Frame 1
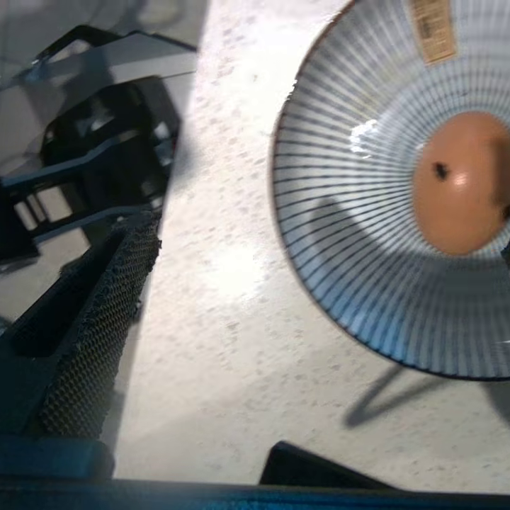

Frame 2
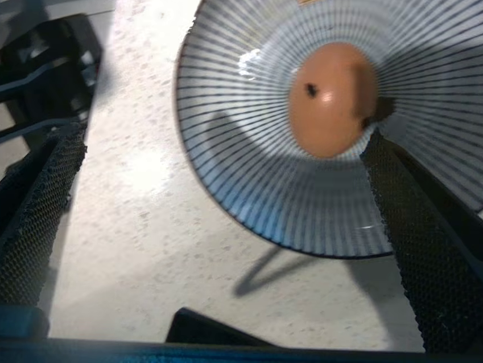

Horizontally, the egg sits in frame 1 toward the right.
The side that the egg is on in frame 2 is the right.
